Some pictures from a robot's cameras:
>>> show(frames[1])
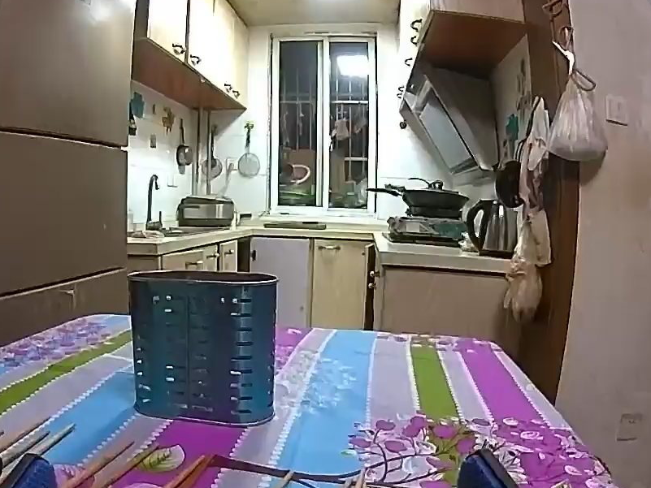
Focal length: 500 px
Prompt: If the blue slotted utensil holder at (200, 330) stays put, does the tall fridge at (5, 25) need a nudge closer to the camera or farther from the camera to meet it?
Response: Closer.

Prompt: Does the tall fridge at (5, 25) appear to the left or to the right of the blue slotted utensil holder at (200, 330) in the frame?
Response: Left.

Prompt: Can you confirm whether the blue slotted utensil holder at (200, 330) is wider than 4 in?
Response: Yes.

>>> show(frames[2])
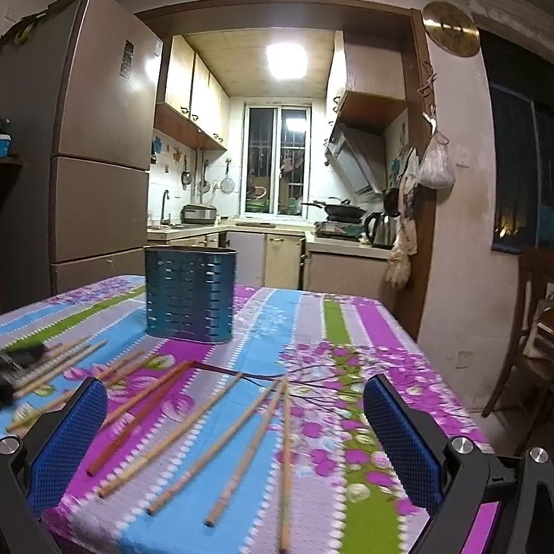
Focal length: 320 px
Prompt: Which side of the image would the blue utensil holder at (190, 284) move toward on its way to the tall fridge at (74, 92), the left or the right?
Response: Left.

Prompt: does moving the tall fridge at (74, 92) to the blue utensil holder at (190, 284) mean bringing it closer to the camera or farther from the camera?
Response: Closer.

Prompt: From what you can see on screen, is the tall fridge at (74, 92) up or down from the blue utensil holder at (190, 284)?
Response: Up.

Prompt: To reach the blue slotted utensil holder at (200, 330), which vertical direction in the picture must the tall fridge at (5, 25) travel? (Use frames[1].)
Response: Down.

